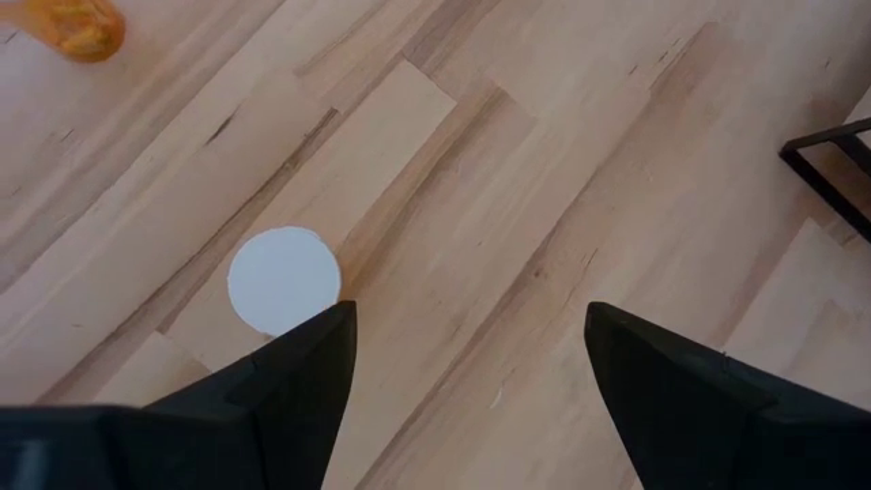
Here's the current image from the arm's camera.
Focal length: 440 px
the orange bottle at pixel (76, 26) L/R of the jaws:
Left
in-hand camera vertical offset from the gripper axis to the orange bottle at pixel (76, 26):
Up by 8.6 centimeters
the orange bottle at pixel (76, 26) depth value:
21.9 centimeters
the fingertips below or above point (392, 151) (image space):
Below
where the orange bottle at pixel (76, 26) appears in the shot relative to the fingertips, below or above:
Above
